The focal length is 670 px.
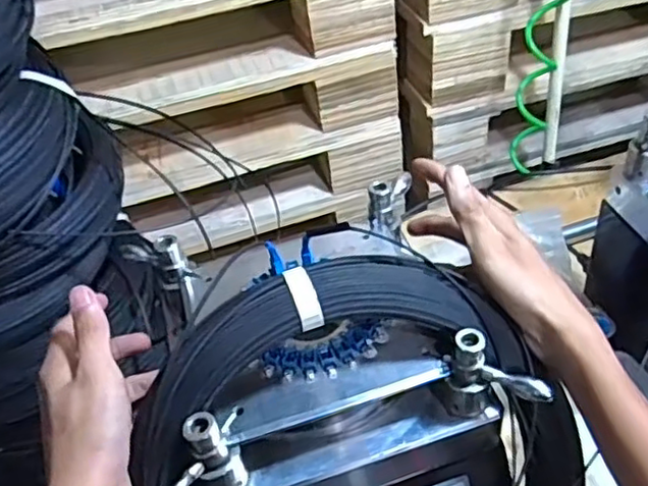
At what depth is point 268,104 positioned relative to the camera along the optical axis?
110.6 cm

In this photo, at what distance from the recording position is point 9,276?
2.050ft

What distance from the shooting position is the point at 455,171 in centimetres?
46.0

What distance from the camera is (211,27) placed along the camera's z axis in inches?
39.21

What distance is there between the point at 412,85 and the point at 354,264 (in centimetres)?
67.6

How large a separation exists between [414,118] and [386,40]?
17.8cm

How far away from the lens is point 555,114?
974 millimetres

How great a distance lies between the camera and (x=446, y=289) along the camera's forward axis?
0.44 meters

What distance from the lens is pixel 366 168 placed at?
1.05m

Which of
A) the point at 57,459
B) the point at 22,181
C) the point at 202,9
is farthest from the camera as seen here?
the point at 202,9

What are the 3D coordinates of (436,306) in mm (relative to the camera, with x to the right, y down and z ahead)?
(75, 42, 433)

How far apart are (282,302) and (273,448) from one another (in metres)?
0.11

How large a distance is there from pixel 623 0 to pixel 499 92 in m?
0.23

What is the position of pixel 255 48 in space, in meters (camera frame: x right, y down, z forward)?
(-0.095, -0.281, 0.998)

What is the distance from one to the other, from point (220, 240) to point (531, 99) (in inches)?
20.98

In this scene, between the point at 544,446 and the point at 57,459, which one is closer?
the point at 57,459

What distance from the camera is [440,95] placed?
999 millimetres

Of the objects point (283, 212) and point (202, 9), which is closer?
point (202, 9)

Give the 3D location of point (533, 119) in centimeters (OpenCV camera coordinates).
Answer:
(30.8, -17.9, 96.2)

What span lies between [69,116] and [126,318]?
0.21 meters

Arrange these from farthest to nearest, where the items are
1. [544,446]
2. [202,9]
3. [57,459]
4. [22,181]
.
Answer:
[202,9]
[22,181]
[544,446]
[57,459]

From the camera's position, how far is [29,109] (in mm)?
620
